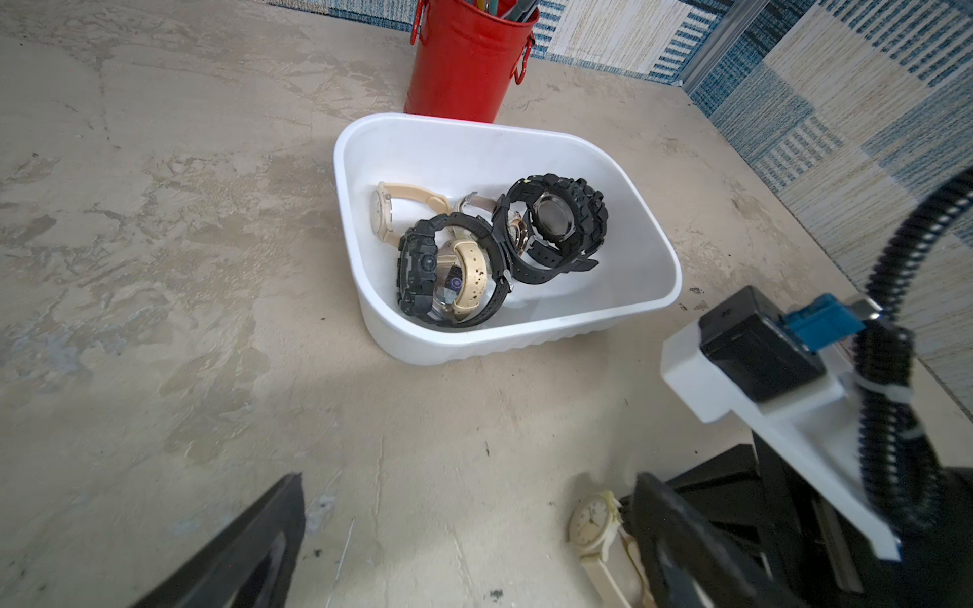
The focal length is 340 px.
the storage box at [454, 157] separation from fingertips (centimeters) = 23
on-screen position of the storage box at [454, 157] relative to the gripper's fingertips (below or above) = above
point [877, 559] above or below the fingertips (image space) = below
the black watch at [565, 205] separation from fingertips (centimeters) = 22
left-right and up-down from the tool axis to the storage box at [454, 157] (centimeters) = left 1 and up 6
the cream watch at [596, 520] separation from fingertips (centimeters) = 14
